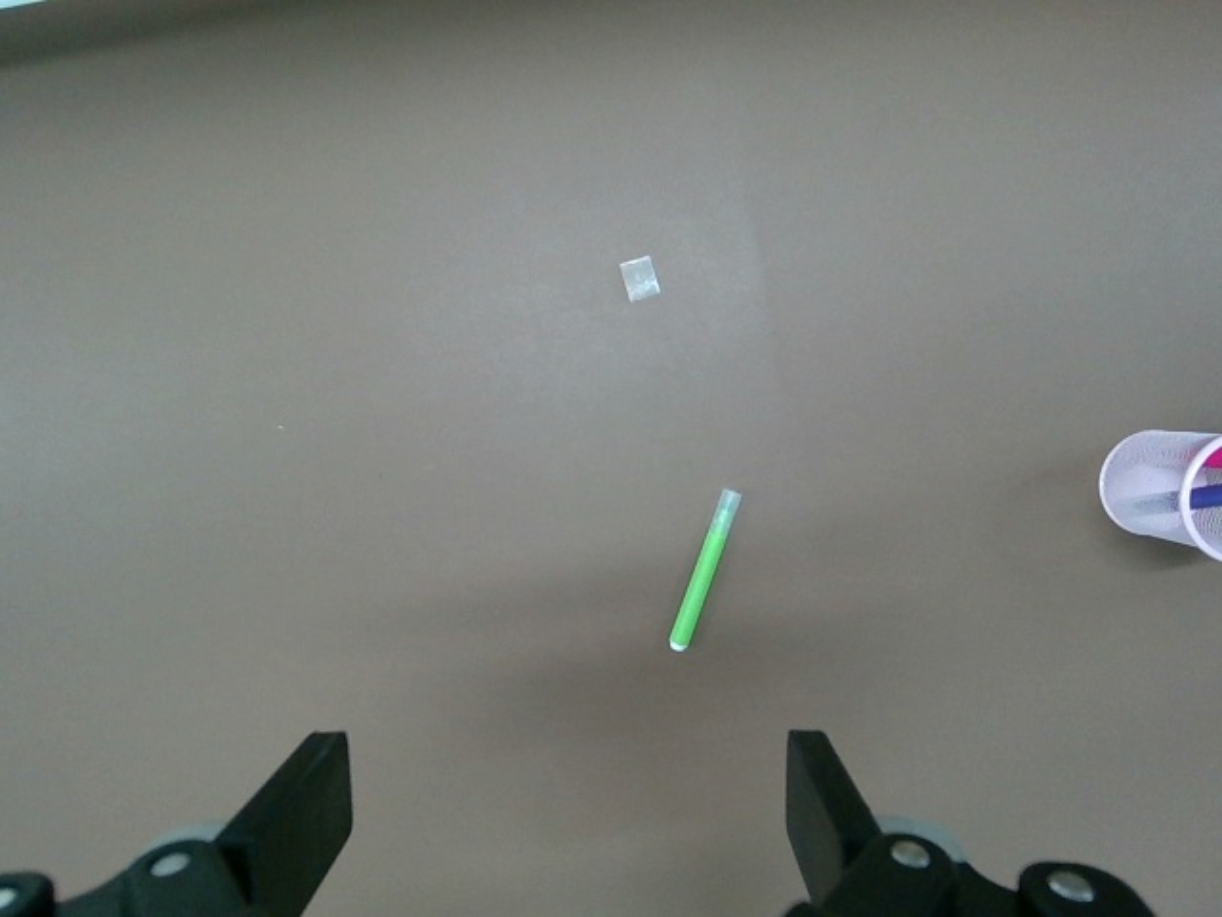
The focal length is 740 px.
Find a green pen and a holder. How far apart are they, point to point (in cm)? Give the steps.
Green pen: pixel (701, 595), depth ≈ 57.2 cm
Holder: pixel (1163, 491), depth ≈ 50.1 cm
Difference across the image ≈ 31.9 cm
Depth difference = 57.2 − 50.1 = 7.1 cm
Total distance = √(difference across the image² + depth difference²) = √(31.9² + 7.1²) = 32.7 cm
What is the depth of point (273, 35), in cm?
53.9
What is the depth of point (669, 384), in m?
0.563
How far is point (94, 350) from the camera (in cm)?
57.0
